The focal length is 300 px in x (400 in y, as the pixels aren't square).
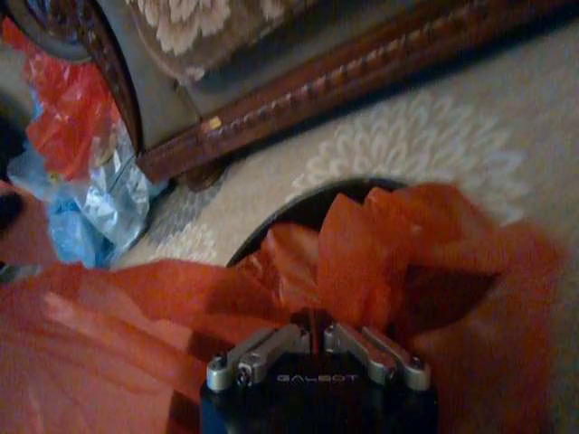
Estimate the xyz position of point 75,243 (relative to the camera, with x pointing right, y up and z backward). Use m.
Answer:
(-0.655, -0.046, -0.880)

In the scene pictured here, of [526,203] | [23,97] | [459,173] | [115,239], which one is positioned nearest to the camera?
[526,203]

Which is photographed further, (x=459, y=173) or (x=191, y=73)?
(x=191, y=73)

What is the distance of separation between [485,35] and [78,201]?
3.526ft

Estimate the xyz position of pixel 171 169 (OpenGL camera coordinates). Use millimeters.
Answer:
(-349, 117, -847)

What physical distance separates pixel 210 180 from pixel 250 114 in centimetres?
27.2

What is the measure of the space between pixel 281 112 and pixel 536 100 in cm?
47.7

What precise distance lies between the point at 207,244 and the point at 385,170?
0.457 metres

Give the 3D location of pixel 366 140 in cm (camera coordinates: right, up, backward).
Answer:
(16.5, 13.8, -65.1)

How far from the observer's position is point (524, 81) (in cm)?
53.0

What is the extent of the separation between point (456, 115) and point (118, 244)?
3.153 feet

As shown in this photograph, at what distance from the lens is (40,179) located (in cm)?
97.8

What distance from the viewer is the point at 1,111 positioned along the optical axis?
169.1 centimetres

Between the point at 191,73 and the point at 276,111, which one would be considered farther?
the point at 276,111

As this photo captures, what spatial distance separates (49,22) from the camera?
637mm

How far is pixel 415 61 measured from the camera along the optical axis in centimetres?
55.8

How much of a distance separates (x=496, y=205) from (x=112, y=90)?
835 millimetres

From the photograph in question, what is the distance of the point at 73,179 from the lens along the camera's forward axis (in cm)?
89.8

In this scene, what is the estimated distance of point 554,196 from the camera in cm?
41.2

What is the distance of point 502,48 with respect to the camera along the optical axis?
0.593 metres

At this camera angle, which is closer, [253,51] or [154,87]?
[253,51]

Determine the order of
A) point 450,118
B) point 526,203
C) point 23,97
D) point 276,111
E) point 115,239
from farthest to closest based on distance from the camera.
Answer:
1. point 23,97
2. point 115,239
3. point 276,111
4. point 450,118
5. point 526,203

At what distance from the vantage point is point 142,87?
27.75 inches
